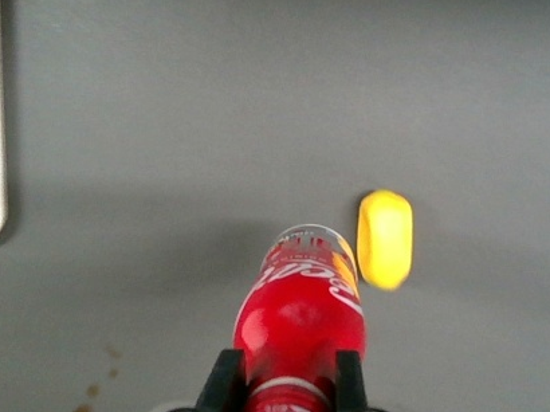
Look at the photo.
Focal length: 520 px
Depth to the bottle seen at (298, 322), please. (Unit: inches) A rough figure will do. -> 7 in
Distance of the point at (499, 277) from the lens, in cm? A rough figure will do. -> 45 cm
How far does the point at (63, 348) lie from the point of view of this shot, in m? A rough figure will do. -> 0.49 m
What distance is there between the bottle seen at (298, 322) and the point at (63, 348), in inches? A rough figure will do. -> 15 in
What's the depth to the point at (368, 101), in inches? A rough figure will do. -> 17 in
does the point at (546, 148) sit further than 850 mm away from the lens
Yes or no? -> no
